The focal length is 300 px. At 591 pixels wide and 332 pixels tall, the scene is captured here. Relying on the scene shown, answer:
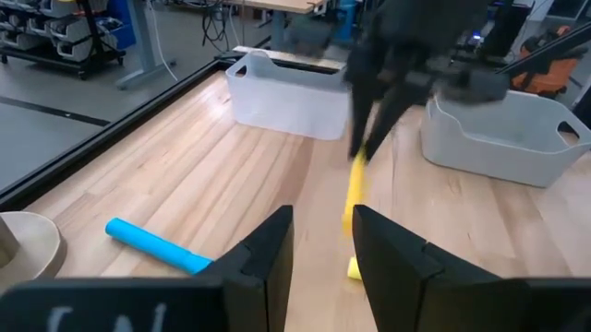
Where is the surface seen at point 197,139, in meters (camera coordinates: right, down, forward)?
(-0.150, -0.043, 0.444)

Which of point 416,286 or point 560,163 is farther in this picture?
point 560,163

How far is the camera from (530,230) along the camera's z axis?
348 mm

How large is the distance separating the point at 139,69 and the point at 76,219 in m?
2.834

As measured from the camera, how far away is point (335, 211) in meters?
0.347

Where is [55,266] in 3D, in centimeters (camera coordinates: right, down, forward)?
(-21.2, 8.6, 25.9)

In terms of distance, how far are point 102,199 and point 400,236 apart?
356mm

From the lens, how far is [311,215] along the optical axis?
13.40 inches

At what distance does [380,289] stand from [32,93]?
2974 millimetres

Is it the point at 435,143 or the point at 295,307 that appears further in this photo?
the point at 435,143

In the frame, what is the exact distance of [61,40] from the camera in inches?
90.11

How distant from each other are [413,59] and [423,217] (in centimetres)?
19.5

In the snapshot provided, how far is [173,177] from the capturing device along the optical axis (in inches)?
14.67

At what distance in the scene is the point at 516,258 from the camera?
1.028 ft

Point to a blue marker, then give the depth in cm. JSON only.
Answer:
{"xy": [158, 244], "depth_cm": 27.4}

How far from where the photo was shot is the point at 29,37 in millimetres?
2387

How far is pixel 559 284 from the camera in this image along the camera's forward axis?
0.035 meters

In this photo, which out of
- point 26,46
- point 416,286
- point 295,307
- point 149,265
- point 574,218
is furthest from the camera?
point 26,46
